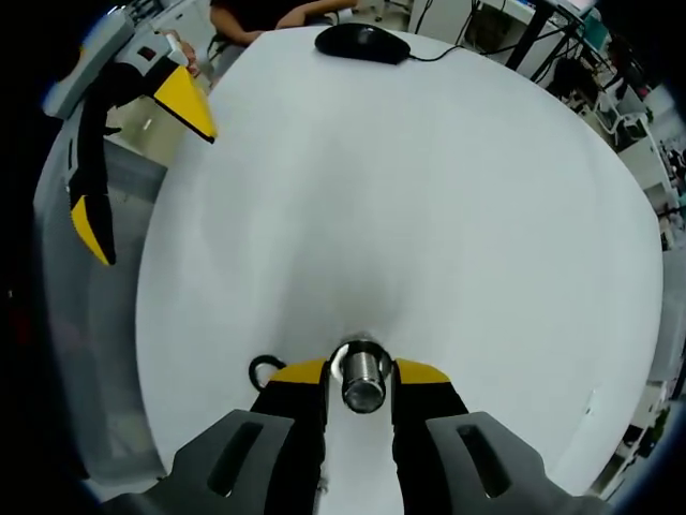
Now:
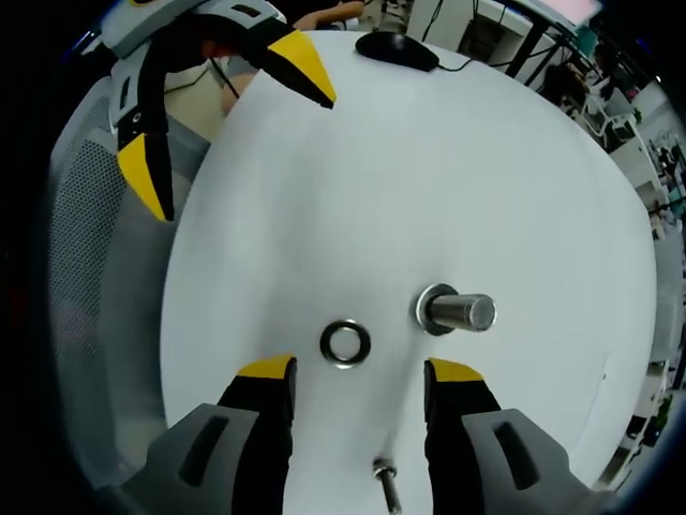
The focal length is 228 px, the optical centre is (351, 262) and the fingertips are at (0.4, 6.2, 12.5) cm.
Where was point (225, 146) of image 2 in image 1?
[178, 171]
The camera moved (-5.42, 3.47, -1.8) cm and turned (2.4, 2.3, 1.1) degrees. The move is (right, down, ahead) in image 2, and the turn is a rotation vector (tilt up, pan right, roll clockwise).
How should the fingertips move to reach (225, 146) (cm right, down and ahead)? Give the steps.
In image 1: (178, 171)
Lens distortion: too large to triangulate
Estimated depth ≈ 18.1 cm
Right of the camera ≈ -12.5 cm
Down from the camera ≈ -11.6 cm
Offset = (right, down, depth) - fingertips = (-12.5, -11.6, 18.1) - (0.4, 6.2, 12.5) = (-12.9, -17.8, 5.6) cm
Between the fingers? no
